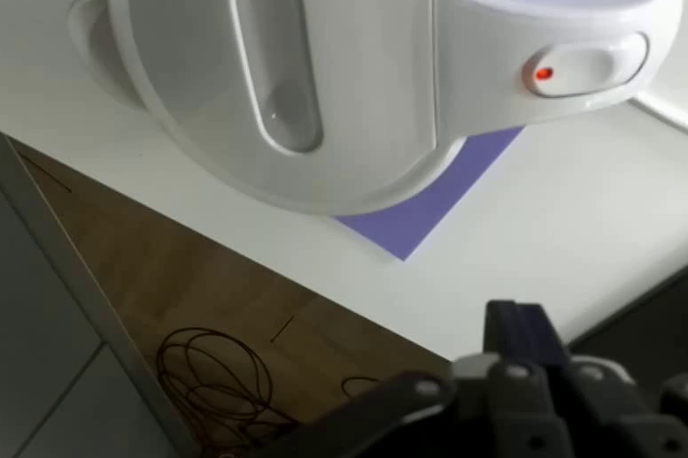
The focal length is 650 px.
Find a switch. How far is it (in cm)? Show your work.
Pixel: (592, 65)
Opposite edges: (582, 42), (589, 92)
Size in the image = √((589 − 582)² + (92 − 42)²) = 50 px
Actual size ≈ 1.6 cm
Depth = focal length × actual size / size in the image = 650 × 1.6 / 50 = 20.8 cm
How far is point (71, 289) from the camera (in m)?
1.732
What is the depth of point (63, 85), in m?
0.461
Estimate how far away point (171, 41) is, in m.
0.205
